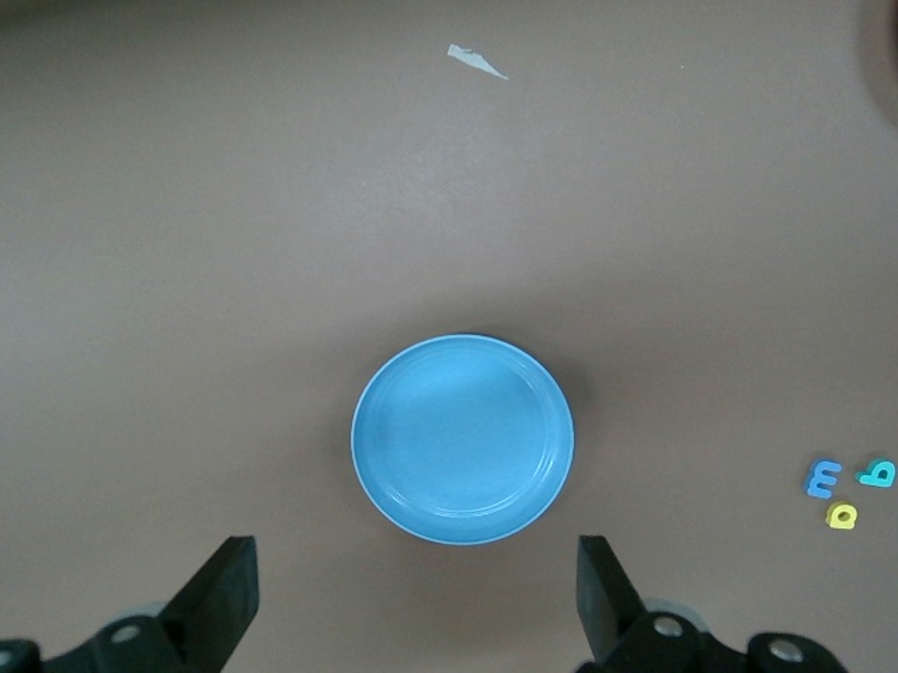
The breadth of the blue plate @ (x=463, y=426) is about 20 centimetres.
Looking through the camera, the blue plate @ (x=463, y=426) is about 50 centimetres away.
